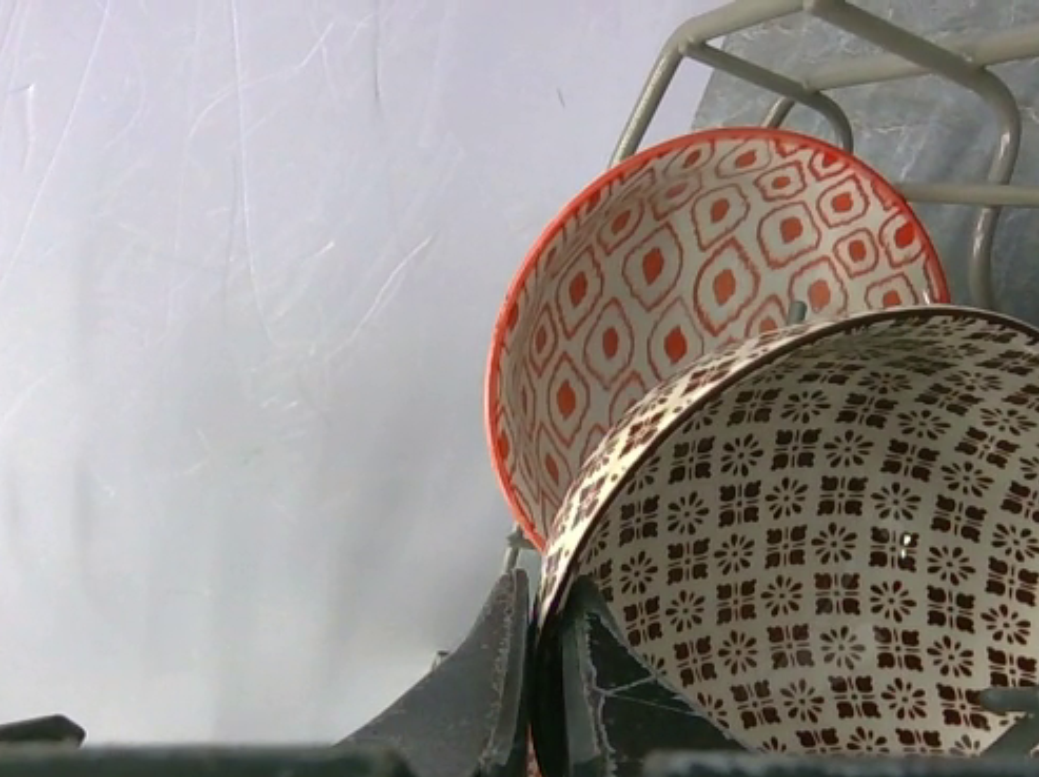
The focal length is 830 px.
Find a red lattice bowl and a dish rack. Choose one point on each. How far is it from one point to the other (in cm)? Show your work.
Red lattice bowl: at (688, 251), depth ≈ 22.3 cm
Dish rack: at (907, 53), depth ≈ 15.5 cm
Difference in the image plane ≈ 3.5 cm
Depth difference = 22.3 − 15.5 = 6.8 cm
Total distance = √(difference in the image plane² + depth difference²) = √(3.5² + 6.8²) = 7.6 cm
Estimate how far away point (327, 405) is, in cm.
53.8
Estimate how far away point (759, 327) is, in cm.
23.5
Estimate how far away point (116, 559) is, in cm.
57.5
